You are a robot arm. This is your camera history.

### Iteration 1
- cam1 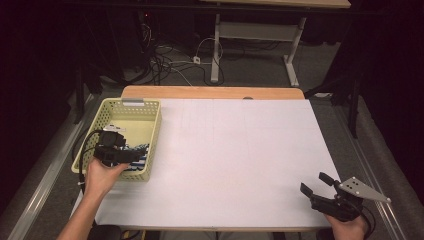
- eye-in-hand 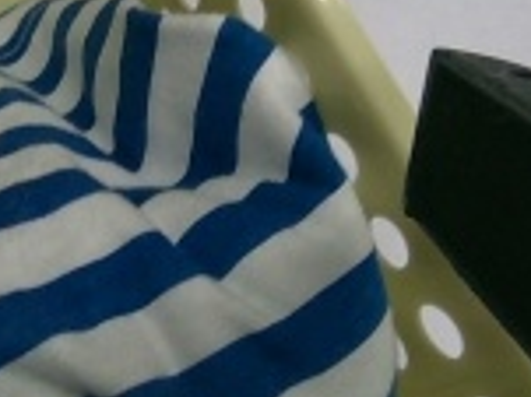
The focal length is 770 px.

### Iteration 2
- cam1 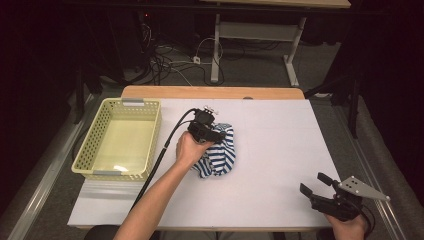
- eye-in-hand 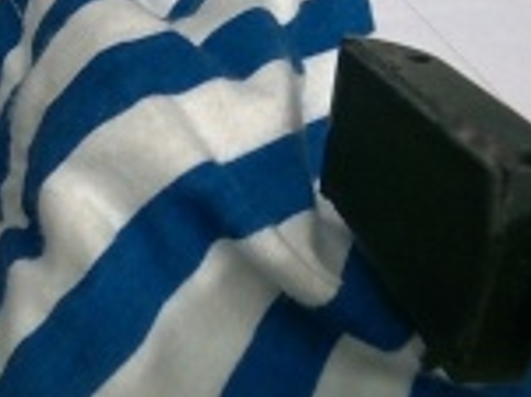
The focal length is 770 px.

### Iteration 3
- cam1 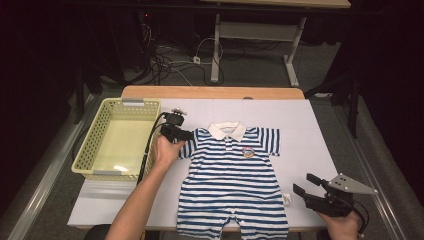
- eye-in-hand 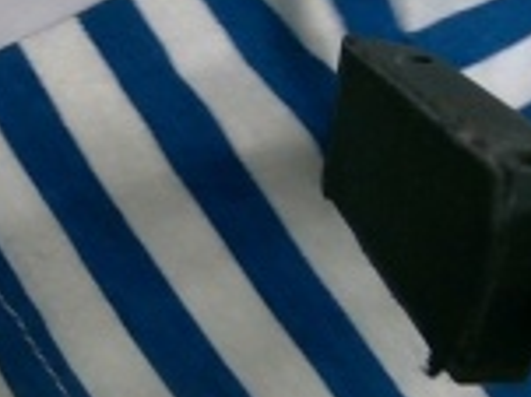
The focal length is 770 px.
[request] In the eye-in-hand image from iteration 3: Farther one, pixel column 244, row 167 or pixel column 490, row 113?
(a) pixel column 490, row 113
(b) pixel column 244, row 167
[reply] (b)
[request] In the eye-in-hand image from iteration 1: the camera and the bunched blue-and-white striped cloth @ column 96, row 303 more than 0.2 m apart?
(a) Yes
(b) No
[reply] (b)
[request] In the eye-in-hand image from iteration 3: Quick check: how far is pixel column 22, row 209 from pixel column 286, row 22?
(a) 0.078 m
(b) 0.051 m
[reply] (b)
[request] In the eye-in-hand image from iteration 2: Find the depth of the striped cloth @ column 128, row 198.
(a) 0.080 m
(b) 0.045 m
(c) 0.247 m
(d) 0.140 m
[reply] (a)
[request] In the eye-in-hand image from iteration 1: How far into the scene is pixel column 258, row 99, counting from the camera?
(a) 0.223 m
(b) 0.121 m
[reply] (b)
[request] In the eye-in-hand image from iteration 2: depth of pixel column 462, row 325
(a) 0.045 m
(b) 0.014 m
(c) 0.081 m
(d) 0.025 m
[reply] (c)
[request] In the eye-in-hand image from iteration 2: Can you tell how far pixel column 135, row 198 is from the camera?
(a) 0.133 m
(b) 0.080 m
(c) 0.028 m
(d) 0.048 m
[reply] (b)
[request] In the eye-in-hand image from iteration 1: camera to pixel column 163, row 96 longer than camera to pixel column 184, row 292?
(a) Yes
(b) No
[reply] (a)
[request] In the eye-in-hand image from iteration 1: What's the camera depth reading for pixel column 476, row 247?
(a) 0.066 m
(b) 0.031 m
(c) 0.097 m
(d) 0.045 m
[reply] (c)
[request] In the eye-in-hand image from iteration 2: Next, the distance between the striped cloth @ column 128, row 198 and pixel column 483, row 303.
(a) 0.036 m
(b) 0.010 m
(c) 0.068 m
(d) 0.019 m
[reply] (a)
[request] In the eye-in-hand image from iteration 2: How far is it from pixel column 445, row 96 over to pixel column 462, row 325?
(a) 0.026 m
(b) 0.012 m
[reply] (a)
